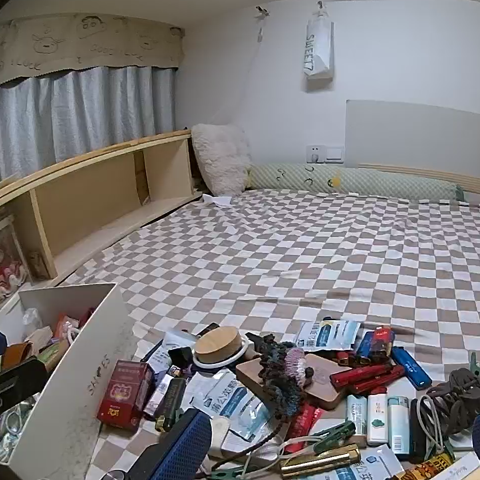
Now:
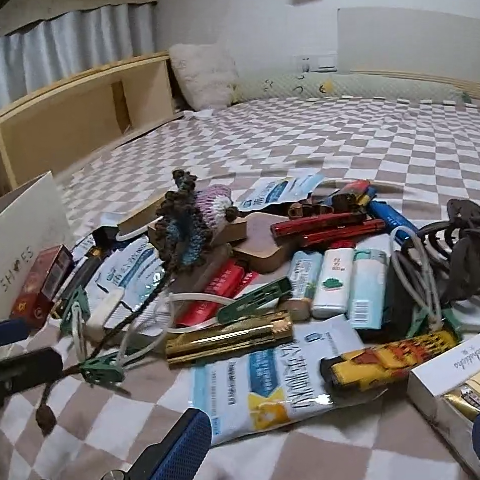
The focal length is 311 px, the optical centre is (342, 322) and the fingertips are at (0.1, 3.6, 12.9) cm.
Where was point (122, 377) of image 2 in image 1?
out of view
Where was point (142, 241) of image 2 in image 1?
[229, 376]
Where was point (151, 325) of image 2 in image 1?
[266, 452]
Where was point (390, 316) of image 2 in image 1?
[415, 447]
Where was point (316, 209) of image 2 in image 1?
[357, 359]
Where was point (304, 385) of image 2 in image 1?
out of view
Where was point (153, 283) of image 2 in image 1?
[256, 420]
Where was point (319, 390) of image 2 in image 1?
out of view
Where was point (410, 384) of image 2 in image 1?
out of view
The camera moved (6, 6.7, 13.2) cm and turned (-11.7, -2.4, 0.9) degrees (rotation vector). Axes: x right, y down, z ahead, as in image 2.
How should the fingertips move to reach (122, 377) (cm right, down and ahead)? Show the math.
In image 1: out of view, so can't triangulate
Estimated depth: about 14.9 cm
Right of the camera: about -13.1 cm
Down from the camera: about 3.2 cm
Offset = (right, down, depth) - fingertips = (-13.1, 3.2, 14.9) - (0.1, 3.6, 12.9) = (-13.2, -0.4, 2.0) cm
If I closed now, would that point be between the fingertips? no
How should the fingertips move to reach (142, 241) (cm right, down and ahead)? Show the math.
In image 1: (229, 376)
Lens distortion: too large to triangulate
Estimated depth: about 22.9 cm
Right of the camera: about -17.9 cm
Down from the camera: about -7.3 cm
Offset = (right, down, depth) - fingertips = (-17.9, -7.3, 22.9) - (0.1, 3.6, 12.9) = (-18.0, -10.9, 10.0) cm
If I closed now, would that point be between the fingertips? no
